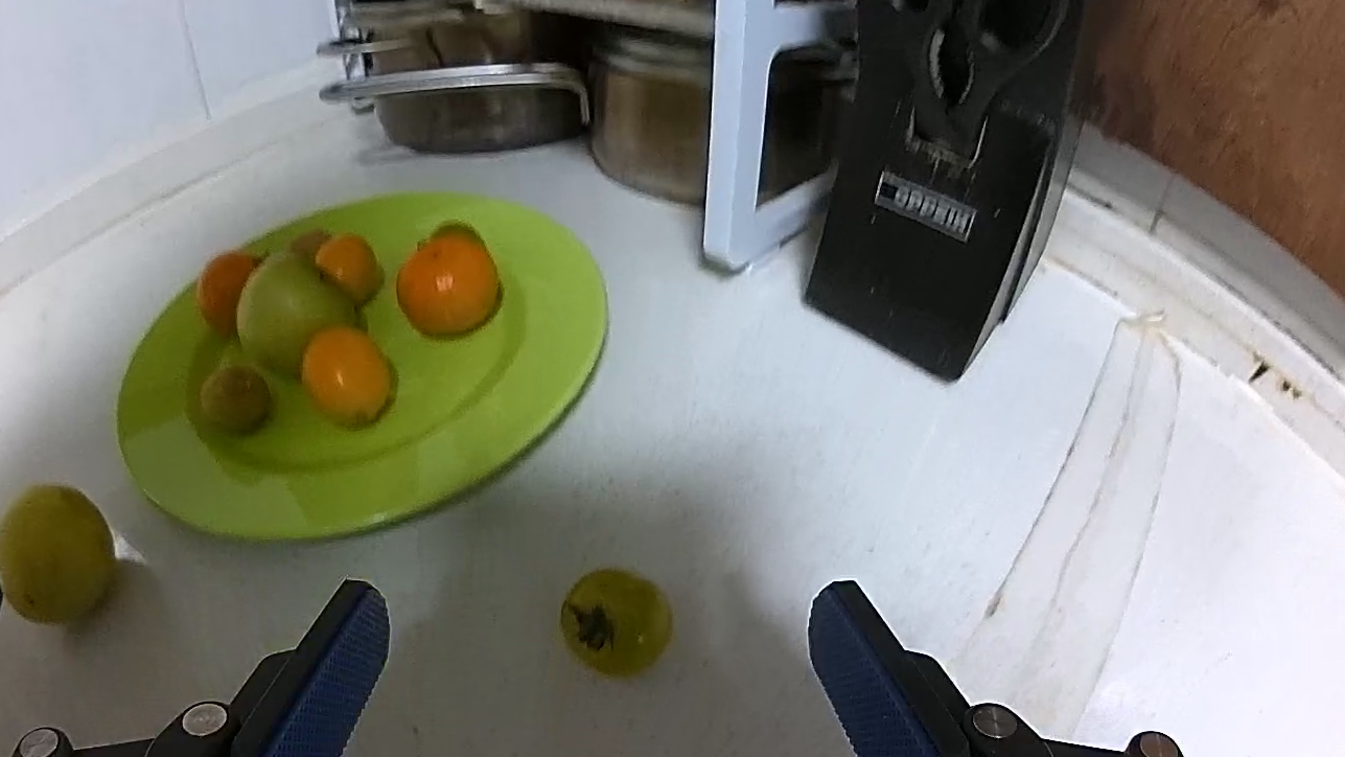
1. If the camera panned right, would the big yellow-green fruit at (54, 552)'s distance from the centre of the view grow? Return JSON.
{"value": "yes"}
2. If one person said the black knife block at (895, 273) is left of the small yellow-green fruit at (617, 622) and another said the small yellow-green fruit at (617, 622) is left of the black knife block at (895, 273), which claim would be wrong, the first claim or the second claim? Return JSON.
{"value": "the first claim"}
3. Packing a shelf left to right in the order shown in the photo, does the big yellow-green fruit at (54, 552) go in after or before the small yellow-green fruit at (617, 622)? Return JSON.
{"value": "before"}
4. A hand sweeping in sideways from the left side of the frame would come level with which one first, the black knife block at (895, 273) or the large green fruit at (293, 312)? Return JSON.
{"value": "the large green fruit"}
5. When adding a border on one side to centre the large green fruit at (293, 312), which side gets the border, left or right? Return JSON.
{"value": "left"}
